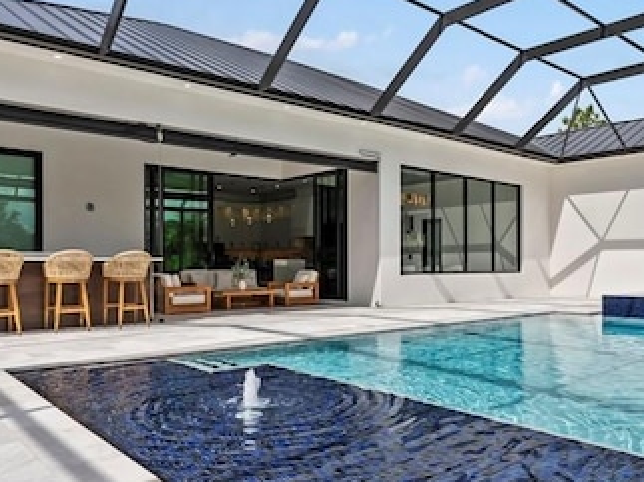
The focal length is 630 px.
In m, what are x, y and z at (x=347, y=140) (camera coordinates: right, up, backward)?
(0.49, 1.76, -11.13)

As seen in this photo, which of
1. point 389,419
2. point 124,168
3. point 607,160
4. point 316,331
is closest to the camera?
point 389,419

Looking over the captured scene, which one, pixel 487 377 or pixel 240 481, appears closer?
pixel 240 481

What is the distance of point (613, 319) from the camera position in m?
9.76

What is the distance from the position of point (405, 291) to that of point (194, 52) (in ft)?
18.5

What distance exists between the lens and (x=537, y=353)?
6526 millimetres

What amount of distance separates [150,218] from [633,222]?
1002 centimetres

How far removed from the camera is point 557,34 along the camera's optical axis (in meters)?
9.40

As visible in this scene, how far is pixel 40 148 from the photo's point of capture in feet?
34.1

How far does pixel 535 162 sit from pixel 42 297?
35.5 feet

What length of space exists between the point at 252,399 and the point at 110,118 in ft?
17.8

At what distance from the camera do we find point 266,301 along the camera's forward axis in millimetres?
12892

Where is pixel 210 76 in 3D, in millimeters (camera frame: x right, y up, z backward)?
(-1467, 2198, -8718)

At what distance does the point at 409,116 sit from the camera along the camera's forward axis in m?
12.2

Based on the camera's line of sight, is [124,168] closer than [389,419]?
No

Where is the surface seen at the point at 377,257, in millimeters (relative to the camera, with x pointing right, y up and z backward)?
(1064, -327, -11596)

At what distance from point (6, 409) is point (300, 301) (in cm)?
873

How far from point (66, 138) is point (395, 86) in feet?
17.6

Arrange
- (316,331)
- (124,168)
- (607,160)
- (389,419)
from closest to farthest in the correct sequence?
(389,419)
(316,331)
(124,168)
(607,160)

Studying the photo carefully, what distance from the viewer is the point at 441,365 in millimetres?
5867

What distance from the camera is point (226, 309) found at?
1193cm

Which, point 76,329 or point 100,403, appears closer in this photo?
point 100,403

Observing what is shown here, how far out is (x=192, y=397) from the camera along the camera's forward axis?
4538 millimetres
